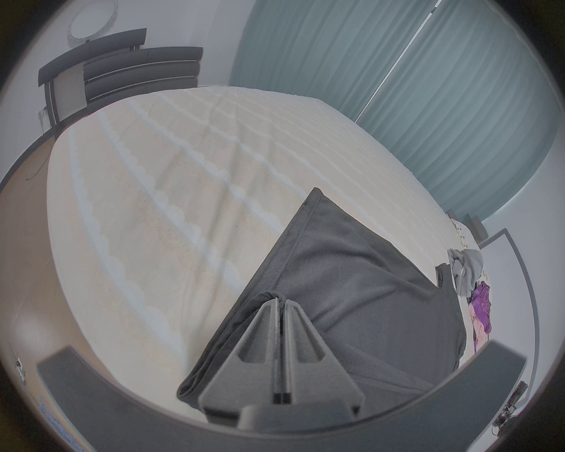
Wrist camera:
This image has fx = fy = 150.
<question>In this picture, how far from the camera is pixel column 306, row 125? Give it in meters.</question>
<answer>0.411 m</answer>
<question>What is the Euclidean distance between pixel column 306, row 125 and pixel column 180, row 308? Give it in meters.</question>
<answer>0.510 m</answer>
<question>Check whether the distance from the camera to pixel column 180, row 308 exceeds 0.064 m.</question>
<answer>Yes</answer>
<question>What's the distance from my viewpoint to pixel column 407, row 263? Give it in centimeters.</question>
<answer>22.4 cm</answer>
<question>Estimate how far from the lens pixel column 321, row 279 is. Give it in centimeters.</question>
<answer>15.6 cm</answer>
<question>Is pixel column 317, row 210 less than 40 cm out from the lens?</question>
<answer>Yes</answer>
